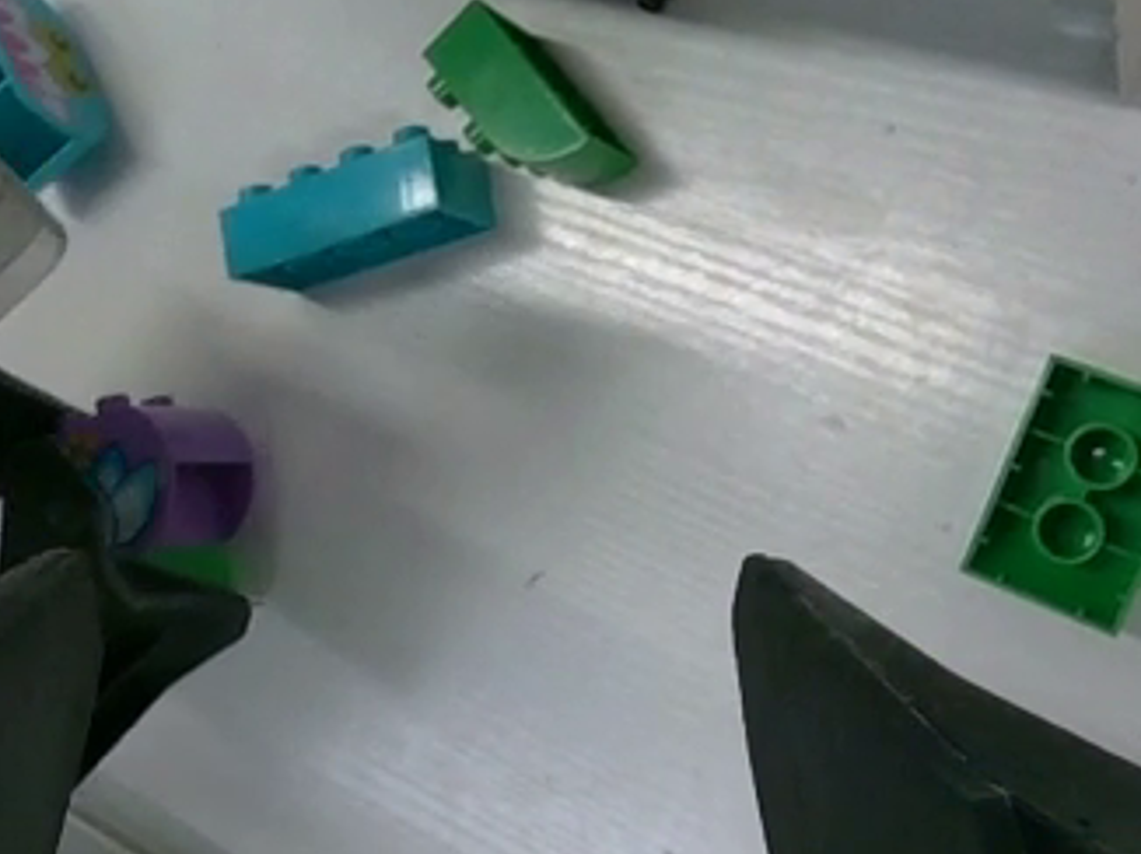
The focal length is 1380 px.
Relative to the green sloped lego located at (530,96), the round teal lego located at (19,82) is on the left in the image.
To reach the teal brick located at (355,211), the green sloped lego located at (530,96) would have to move horizontally in the image, toward the left.
In this photo, the way the green square lego located at (1090,491) must go, left or right, to reach the green sloped lego located at (530,96) is left.
Toward the green square lego located at (1090,491), the teal brick located at (355,211) must move in the image in this vertical direction: down.
Toward the green sloped lego located at (530,96), the green square lego located at (1090,491) must move in the image in this vertical direction: up.
Considering only the image's vertical axis, the way the round teal lego located at (19,82) lies from the green square lego located at (1090,491) is up.
